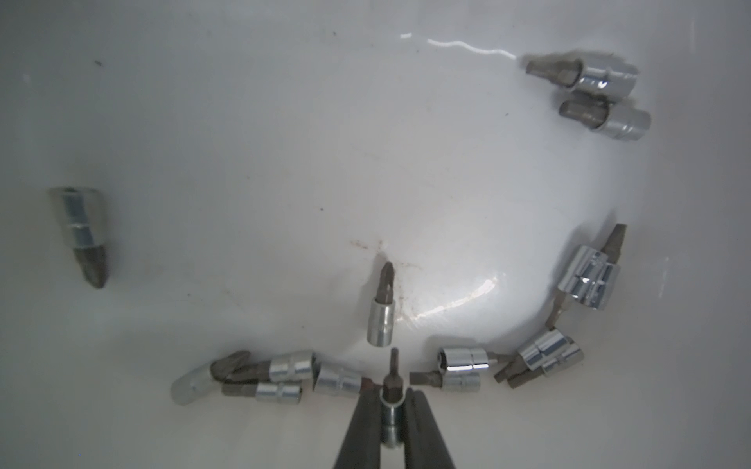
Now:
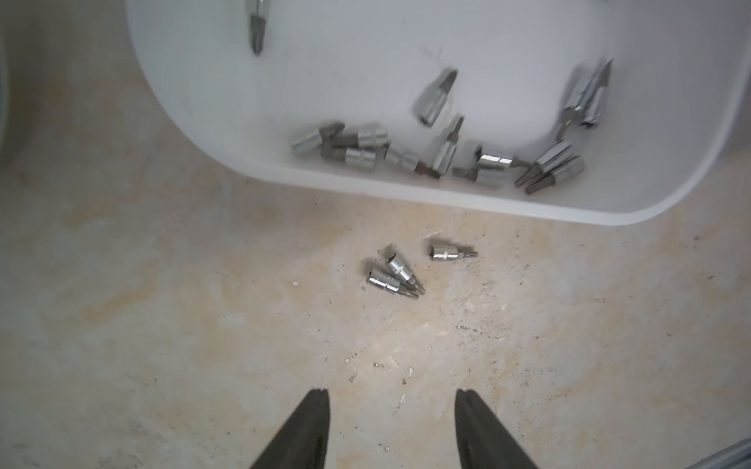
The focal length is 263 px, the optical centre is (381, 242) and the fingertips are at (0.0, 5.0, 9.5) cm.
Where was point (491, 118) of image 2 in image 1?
[457, 307]
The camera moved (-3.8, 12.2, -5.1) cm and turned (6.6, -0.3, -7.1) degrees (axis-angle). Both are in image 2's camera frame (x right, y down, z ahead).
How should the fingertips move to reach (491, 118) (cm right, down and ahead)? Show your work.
In image 1: (457, 307)
Lens distortion: small
Corrected for the turn = (457, 307) rotated by (-6.6, 0.3, 7.1) degrees = (451, 350)
Shift in y = 350 - 118 = 232 px
Pixels from centre = 350 - 242 = 108 px
Depth = (focal length × move down - pixels from centre × move ahead) / shift = (263 × 12.2 - 108 × (-5.1)) / 232 = (3208.6 - (-550.8)) / 232 = 3759.4 / 232 = 16.2 cm
Right of the camera ≈ 6.8 cm
Down from the camera ≈ -7.2 cm
Offset = (right, down, depth) - fingertips = (6.8, -7.2, 16.2) - (0.0, 5.0, 9.5) = (6.8, -12.2, 6.7) cm
Would closing now pinch that exact spot? no
